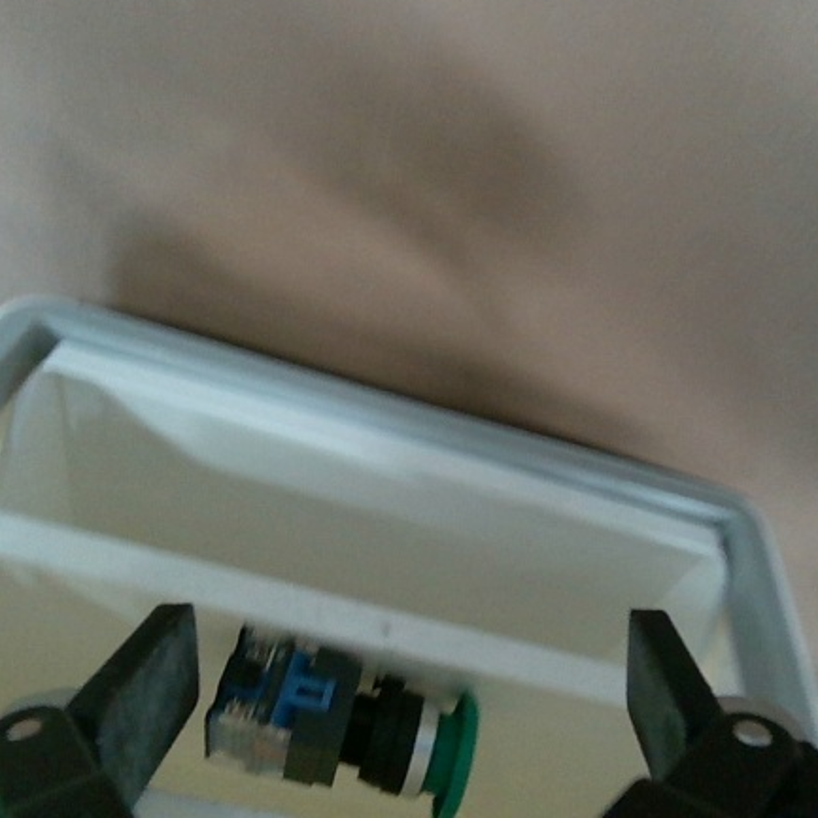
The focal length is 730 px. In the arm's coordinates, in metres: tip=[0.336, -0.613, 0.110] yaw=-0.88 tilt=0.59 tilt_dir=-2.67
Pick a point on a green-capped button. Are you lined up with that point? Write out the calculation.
Green-capped button: at (348, 733)
Where the gripper would land: (472, 349)
Gap right in the picture ≈ -0.025 m
Gap up in the picture ≈ -0.070 m
Picture right, in the arm's axes = (cos(yaw), sin(yaw)) = (cos(-0.88), sin(-0.88)) = (0.637, -0.771)
Picture up, in the arm's axes = (-sin(yaw), cos(yaw)) = (0.771, 0.637)
Move = gap right * picture right + gap up * picture up = -0.025 * (0.637, -0.771) + (-0.070) * (0.771, 0.637) = (-0.070, -0.025) m
Goal = tip + move = (0.336, -0.613) + (-0.070, -0.025) = (0.266, -0.638) m
Length of the move = sqrt((-0.070)^2 + (-0.025)^2) = 0.074 m
Lined up (within 0.02 m)? 0.074 >= 0.02, so no
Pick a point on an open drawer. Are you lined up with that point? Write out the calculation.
Open drawer: at (414, 420)
Where the gripper would land: (472, 349)
Gap right in the picture ≈ -0.021 m
Gap up in the picture ≈ -0.030 m
Picture right, in the arm's axes = (cos(yaw), sin(yaw)) = (cos(-0.88), sin(-0.88)) = (0.637, -0.771)
Picture up, in the arm's axes = (-sin(yaw), cos(yaw)) = (0.771, 0.637)
Move = gap right * picture right + gap up * picture up = -0.021 * (0.637, -0.771) + (-0.030) * (0.771, 0.637) = (-0.037, -0.003) m
Goal = tip + move = (0.336, -0.613) + (-0.037, -0.003) = (0.299, -0.616) m
Length of the move = sqrt((-0.037)^2 + (-0.003)^2) = 0.037 m
Lined up (within 0.02 m)? 0.037 >= 0.02, so no
